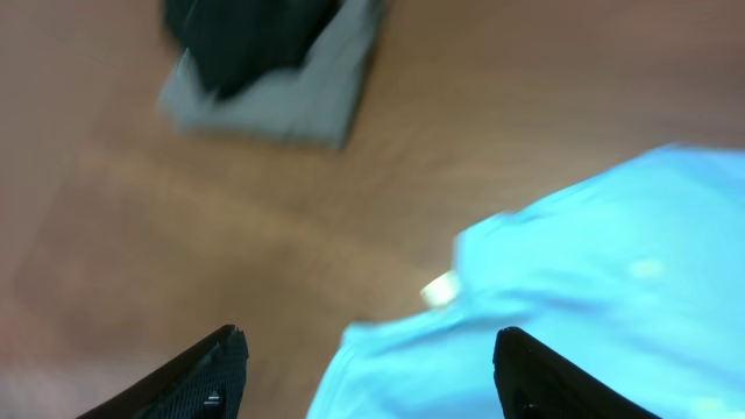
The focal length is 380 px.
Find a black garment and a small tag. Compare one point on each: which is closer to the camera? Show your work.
Black garment: pixel (247, 38), depth ≈ 44.1 cm
Small tag: pixel (440, 291), depth ≈ 38.8 cm
Depths: 38.8 < 44.1
Closer: small tag
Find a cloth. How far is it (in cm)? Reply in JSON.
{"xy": [296, 108], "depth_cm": 45.6}
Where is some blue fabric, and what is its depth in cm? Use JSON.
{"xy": [607, 269], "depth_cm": 34.0}
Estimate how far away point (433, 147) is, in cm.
43.5
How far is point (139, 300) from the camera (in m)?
0.535
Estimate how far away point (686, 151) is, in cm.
34.3
